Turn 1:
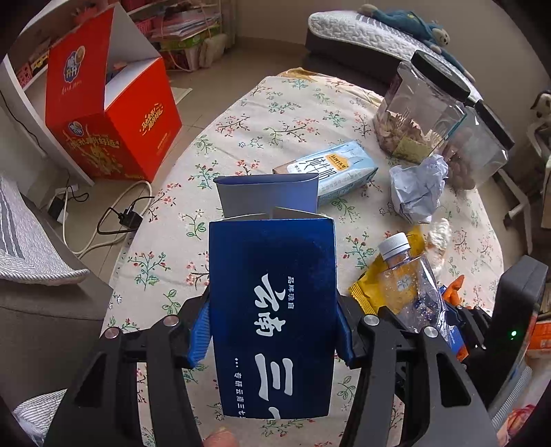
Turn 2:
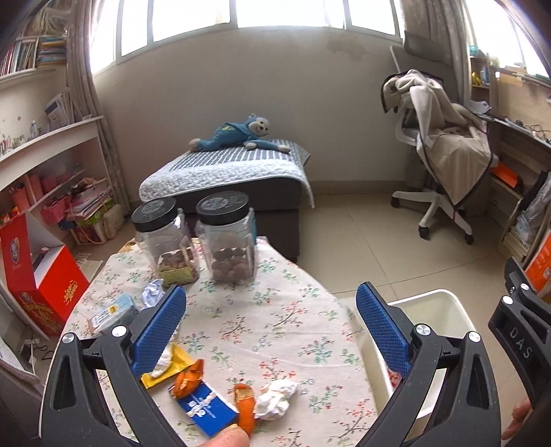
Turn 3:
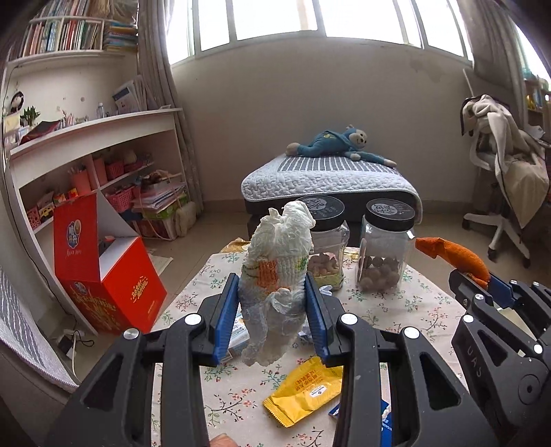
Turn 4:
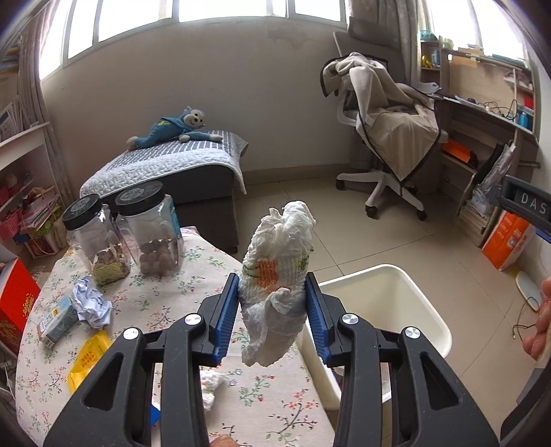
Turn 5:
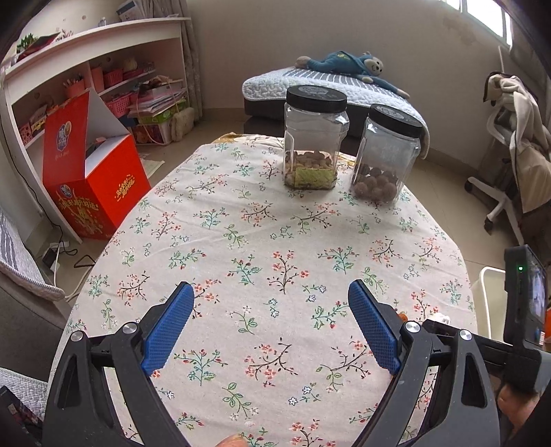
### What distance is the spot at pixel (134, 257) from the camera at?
~0.266m

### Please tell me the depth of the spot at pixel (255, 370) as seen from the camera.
~0.182m

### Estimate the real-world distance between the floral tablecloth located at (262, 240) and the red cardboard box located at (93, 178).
~0.512m

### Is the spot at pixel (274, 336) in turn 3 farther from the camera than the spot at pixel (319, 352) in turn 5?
no

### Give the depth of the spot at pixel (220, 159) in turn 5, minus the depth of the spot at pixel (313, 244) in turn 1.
0.330m

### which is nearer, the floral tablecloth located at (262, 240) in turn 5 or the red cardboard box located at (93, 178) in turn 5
the floral tablecloth

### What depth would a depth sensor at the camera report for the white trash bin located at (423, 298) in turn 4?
~0.289m

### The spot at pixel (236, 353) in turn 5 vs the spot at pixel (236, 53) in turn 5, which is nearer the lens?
the spot at pixel (236, 353) in turn 5

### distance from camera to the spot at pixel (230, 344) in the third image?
~0.269m

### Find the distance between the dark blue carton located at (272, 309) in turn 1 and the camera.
~0.087m

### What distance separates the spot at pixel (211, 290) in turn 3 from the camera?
~0.424m

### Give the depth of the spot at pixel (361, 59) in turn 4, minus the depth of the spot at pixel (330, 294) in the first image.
0.599m

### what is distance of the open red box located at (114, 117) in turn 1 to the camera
~0.309m

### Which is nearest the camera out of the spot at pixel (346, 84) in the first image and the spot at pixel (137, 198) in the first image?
the spot at pixel (346, 84) in the first image

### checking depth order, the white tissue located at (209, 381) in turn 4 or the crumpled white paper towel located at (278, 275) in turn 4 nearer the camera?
the crumpled white paper towel

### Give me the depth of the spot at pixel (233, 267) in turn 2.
~0.386m

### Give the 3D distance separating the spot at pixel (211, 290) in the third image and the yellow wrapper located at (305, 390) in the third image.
~0.281m

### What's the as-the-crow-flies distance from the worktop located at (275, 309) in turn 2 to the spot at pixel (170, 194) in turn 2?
~0.492m

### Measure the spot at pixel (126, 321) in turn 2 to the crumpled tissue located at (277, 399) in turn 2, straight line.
~0.302m

